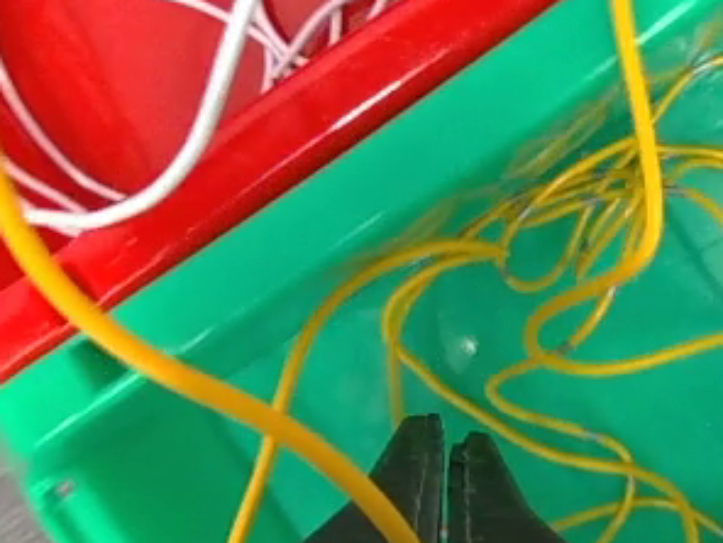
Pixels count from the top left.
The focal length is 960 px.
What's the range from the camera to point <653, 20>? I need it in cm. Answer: 10.5 centimetres
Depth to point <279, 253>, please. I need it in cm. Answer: 11.9 centimetres
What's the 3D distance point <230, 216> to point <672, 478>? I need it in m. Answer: 0.111 metres
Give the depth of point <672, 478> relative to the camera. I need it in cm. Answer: 18.3 centimetres
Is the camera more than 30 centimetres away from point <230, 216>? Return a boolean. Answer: false
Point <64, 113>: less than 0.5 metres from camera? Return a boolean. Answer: true
